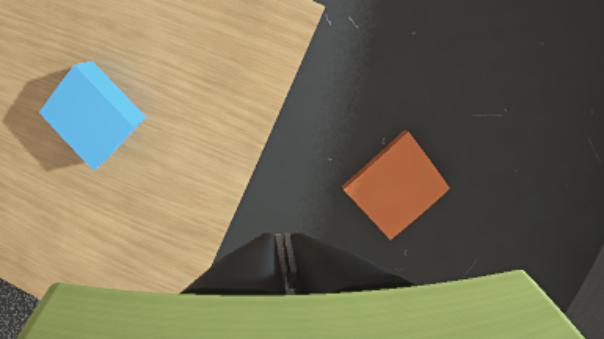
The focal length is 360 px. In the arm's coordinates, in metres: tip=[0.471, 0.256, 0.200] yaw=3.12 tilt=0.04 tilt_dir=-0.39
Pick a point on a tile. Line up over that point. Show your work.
Tile: at (396, 185)
Going straight down, the gripper lands at: (271, 138)
Offset right in the image: about 0.094 m
Offset up in the image: about -0.033 m
Image right, in the arm's axes = (cos(yaw), sin(yaw)) = (cos(3.12), sin(3.12)) = (-1.000, 0.022)
Image up, in the arm's axes = (-sin(yaw), cos(yaw)) = (-0.022, -1.000)
Move = offset right * image right + offset up * image up = 0.094 * (-1.000, 0.022) + (-0.033) * (-0.022, -1.000) = (-0.093, 0.035) m
Target = tip + move = (0.471, 0.256) + (-0.093, 0.035) = (0.378, 0.291) m
Length of the move = sqrt((-0.093)^2 + 0.035^2) = 0.099 m
Lined up before moving (within 0.02 m)? 0.099 >= 0.02, so no
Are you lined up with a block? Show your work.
Block: at (91, 113)
Going straight down, the gripper lands at: (271, 138)
Offset right in the image: about -0.116 m
Offset up in the image: about 0.024 m
Image right, in the arm's axes = (cos(yaw), sin(yaw)) = (cos(3.12), sin(3.12)) = (-1.000, 0.022)
Image up, in the arm's axes = (-sin(yaw), cos(yaw)) = (-0.022, -1.000)
Move = offset right * image right + offset up * image up = -0.116 * (-1.000, 0.022) + 0.024 * (-0.022, -1.000) = (0.115, -0.027) m
Target = tip + move = (0.471, 0.256) + (0.115, -0.027) = (0.586, 0.229) m
Length of the move = sqrt(0.115^2 + (-0.027)^2) = 0.118 m
Lined up (within 0.02 m)? 0.118 >= 0.02, so no
